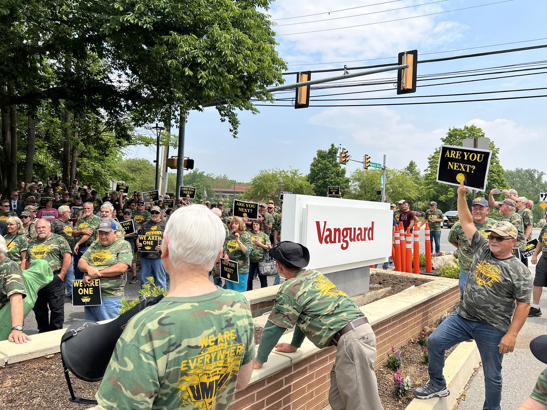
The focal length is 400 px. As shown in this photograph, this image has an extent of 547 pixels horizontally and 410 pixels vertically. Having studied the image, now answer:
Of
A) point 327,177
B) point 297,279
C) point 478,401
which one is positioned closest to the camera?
point 297,279

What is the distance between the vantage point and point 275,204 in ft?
187

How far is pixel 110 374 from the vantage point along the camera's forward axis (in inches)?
57.7

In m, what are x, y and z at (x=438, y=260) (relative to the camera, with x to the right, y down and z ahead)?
(5.08, 1.72, 12.48)

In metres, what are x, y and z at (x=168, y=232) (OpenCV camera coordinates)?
(-0.44, 0.12, 1.70)

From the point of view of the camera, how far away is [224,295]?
1.73 m

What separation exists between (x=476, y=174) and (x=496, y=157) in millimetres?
58684

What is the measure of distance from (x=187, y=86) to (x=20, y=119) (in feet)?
60.6

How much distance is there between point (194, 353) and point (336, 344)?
2.00m

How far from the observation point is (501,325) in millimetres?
3969

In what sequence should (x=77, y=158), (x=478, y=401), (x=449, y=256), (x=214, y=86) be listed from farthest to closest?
(x=77, y=158) > (x=449, y=256) > (x=214, y=86) > (x=478, y=401)

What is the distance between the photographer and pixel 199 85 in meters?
10.3

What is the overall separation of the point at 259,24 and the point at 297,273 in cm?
1076

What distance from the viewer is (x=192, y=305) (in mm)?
1599

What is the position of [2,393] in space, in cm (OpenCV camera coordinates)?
(-218, 152, 324)

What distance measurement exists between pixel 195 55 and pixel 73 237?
513 centimetres

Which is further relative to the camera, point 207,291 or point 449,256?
point 449,256

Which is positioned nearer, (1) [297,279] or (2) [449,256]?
(1) [297,279]

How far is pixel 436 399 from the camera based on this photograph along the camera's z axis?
4.18 meters

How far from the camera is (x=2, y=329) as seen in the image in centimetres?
381

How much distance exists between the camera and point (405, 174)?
63.6 metres

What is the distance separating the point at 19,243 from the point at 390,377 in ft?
18.3
